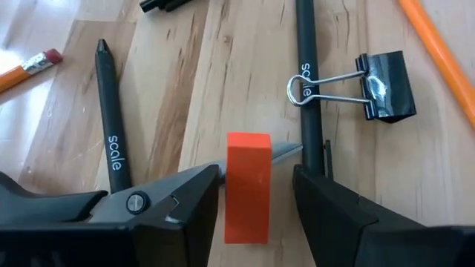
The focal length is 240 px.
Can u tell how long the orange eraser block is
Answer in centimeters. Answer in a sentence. I'd put the orange eraser block at 5 cm.
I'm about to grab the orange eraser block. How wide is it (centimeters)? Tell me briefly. About 2 cm.
